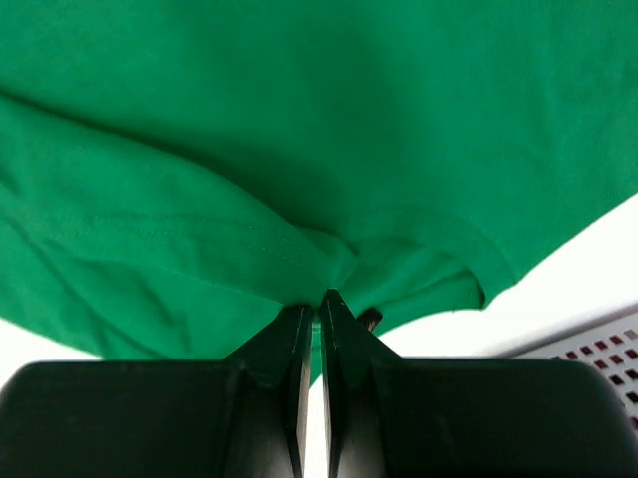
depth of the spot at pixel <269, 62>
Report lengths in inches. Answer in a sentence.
The spot at pixel <269, 62> lies at roughly 5.3 inches from the camera.
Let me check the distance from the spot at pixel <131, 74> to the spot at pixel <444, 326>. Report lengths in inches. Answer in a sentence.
The straight-line distance between the spot at pixel <131, 74> and the spot at pixel <444, 326> is 9.0 inches.
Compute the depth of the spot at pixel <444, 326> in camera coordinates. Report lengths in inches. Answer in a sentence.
The camera sees the spot at pixel <444, 326> at a depth of 10.3 inches.
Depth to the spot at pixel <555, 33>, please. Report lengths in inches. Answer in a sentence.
The estimated depth of the spot at pixel <555, 33> from the camera is 5.7 inches.
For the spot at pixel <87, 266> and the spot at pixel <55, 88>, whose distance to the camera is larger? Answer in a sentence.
Between the spot at pixel <87, 266> and the spot at pixel <55, 88>, the more distant from the lens is the spot at pixel <87, 266>.
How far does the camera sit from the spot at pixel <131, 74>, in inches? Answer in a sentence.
From the lens, the spot at pixel <131, 74> is about 5.1 inches away.
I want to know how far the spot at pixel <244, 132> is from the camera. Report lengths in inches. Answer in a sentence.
The spot at pixel <244, 132> lies at roughly 5.9 inches from the camera.
